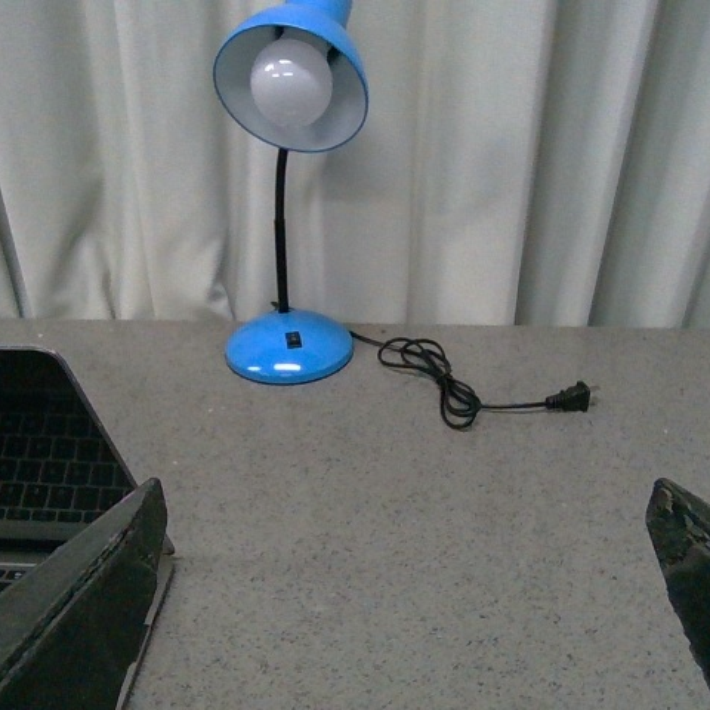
The fingertips would come level with the blue desk lamp near (x=289, y=70) after a forward move of 37 centimeters.
Per the wrist feed, pointing the jaws at the blue desk lamp near (x=289, y=70) needs a move up.
I need to move sideways to line up with the blue desk lamp near (x=289, y=70), and the move is 5 centimeters left.
